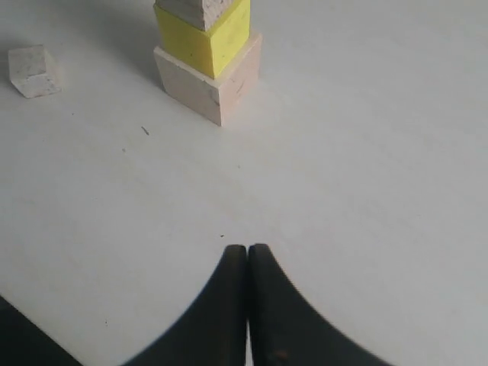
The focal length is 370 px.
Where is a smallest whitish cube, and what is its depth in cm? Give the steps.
Location: (33, 69)
Edges: (28, 47), (37, 96)
Size in the image = sqrt((37 - 28)^2 + (96 - 47)^2) = 50 px
Physical size ≈ 5.4 cm
Depth = focal length * physical size / size in the image = 370 * 5.4 / 50 = 40.0 cm
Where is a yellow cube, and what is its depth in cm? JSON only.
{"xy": [207, 51], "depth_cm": 32.4}
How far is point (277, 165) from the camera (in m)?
0.417
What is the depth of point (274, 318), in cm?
7.6
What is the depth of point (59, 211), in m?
0.396
